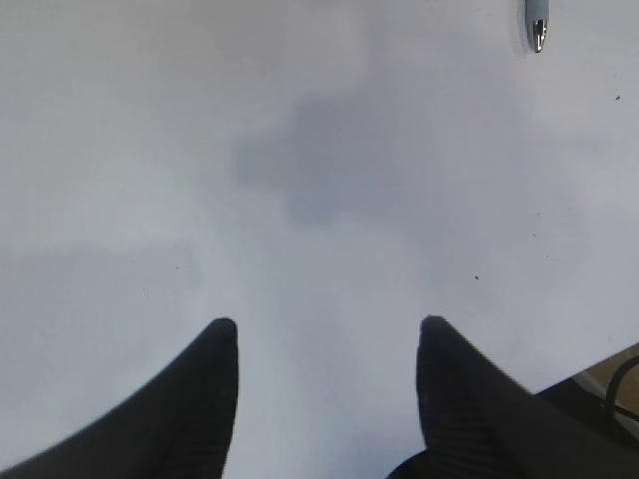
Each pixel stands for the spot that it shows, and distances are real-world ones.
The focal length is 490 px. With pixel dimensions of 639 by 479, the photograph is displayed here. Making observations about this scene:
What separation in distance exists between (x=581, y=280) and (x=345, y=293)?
0.430ft

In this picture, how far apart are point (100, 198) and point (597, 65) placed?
28.0 centimetres

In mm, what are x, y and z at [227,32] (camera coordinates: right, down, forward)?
(-48, -100, 258)

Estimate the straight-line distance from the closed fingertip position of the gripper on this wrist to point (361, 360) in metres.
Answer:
0.142

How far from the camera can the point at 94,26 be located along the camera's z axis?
0.822ft

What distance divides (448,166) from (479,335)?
9.3 centimetres

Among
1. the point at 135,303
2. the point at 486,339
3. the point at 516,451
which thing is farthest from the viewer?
the point at 486,339

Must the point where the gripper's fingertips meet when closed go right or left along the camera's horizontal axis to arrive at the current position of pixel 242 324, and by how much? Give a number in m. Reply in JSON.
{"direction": "left", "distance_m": 0.041}

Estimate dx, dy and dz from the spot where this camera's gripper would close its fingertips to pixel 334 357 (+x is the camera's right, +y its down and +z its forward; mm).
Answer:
(6, 38, 133)

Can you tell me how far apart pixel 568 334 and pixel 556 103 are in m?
0.128

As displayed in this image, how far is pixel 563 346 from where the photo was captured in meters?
0.269

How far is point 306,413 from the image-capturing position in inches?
9.84

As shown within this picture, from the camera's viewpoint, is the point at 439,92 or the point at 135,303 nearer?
the point at 135,303

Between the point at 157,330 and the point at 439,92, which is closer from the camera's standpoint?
the point at 157,330

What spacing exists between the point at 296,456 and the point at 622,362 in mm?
186

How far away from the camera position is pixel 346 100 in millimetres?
263

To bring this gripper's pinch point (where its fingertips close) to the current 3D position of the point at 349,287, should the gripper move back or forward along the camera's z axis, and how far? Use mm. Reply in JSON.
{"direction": "forward", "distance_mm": 136}

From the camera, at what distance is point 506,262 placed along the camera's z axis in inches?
10.54

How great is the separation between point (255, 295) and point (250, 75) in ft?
0.377

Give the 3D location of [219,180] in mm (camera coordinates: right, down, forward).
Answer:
(-52, -22, 253)

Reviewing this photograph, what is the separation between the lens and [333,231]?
10.15 inches

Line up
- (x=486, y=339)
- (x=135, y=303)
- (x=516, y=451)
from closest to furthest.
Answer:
(x=516, y=451) → (x=135, y=303) → (x=486, y=339)

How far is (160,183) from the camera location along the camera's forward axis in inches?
9.80

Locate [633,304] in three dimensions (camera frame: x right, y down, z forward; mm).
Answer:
(174, 45, 275)

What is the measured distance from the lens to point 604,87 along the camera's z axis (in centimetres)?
28.1

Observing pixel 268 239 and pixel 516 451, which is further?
pixel 268 239

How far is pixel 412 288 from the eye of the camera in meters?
0.261
